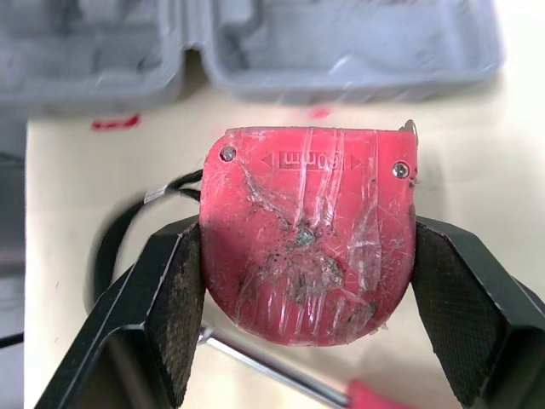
Q1. how much further is pixel 100,186 than pixel 181,259 from the cam
Report lengths in cm. Tell me briefly.
A1. Estimated 5.8 centimetres.

Q2. If I'm looking through this camera, how far away is the tape measure located at 306,256 in cm? Tell me briefly.
A2. About 8.4 centimetres.

Q3. Estimate, in the real 3D scene, the distance from the tape measure located at 306,256 to pixel 114,301. Report lengths in cm. Tell me briefly.
A3. About 4.4 centimetres.

Q4. Compare the depth of pixel 73,220 and pixel 203,236; which is closer to the camera? Tell me briefly.
A4. Pixel 203,236.

Q5. What distance is there between pixel 100,186 and pixel 181,259 in cm? Tell me briefly.
A5. 7.8 centimetres

Q6. Which has the lower depth value, pixel 415,255 or pixel 431,19? Tell me briefly.
A6. That would be pixel 415,255.

Q7. How far does the camera sit from pixel 114,301 in cm? Tell me briefly.
A7. 6.2 centimetres, roughly.

